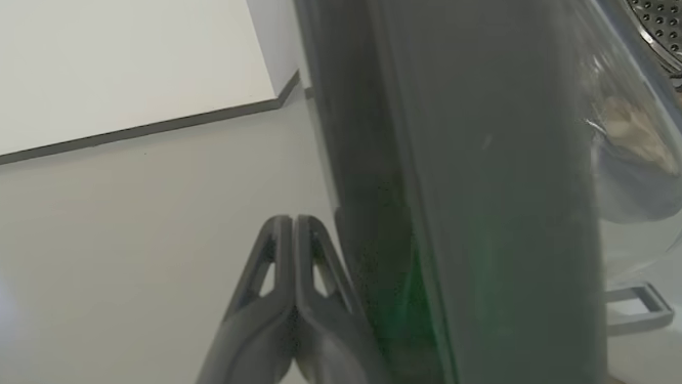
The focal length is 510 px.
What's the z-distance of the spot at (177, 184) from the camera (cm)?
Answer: about 159.5cm
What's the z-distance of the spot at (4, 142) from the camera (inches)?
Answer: about 85.6in
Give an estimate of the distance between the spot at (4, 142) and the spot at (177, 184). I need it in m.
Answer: about 1.209m
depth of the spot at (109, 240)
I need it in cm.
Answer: about 135.6cm
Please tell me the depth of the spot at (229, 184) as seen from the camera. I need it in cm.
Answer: about 149.1cm
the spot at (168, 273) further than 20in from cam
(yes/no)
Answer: yes
